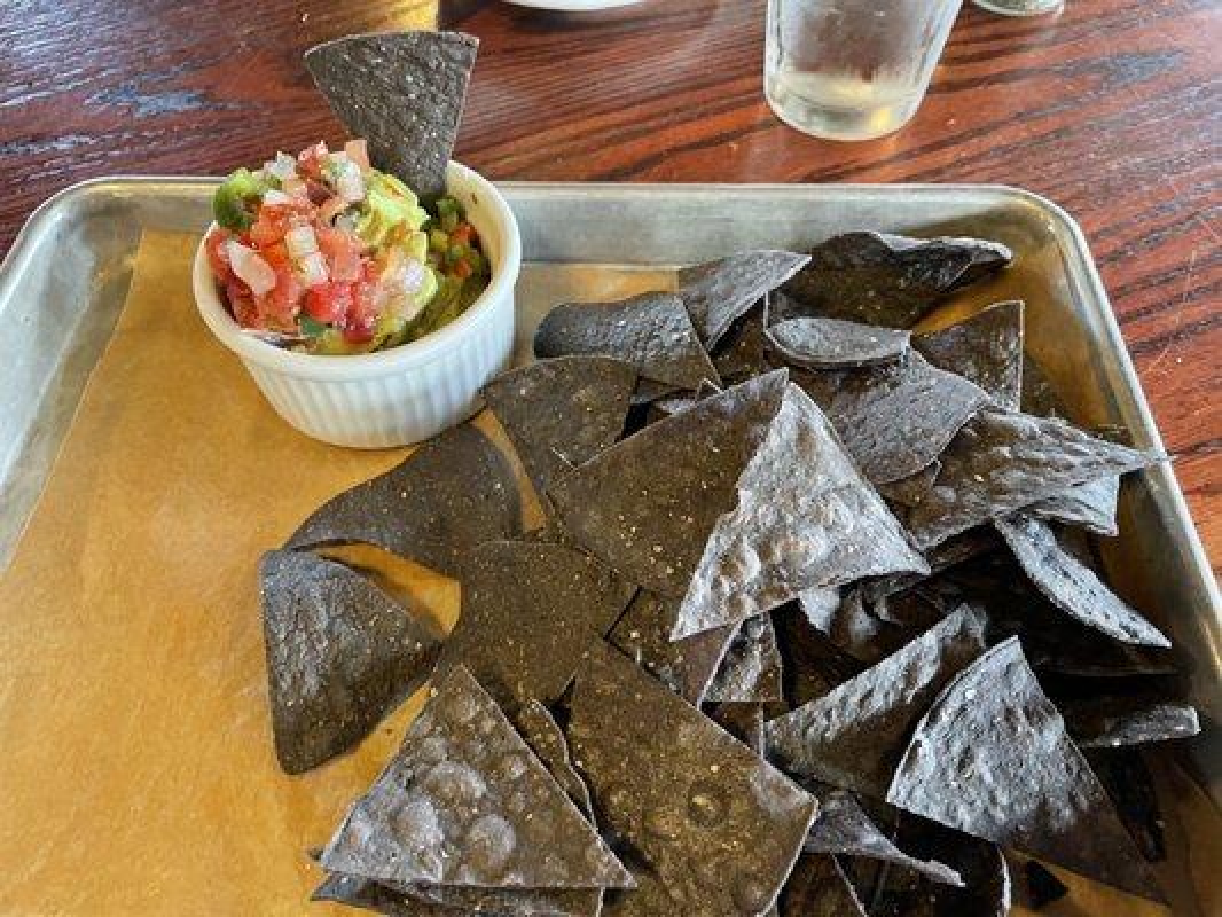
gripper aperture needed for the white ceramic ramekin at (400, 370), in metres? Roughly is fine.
0.08 m.
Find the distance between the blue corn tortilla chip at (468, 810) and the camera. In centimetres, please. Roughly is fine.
38 cm.
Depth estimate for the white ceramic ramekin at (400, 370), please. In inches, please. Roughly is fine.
17 in.
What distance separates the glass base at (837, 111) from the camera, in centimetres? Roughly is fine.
54 cm.
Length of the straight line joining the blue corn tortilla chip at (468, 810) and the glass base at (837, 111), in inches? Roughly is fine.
11 in.
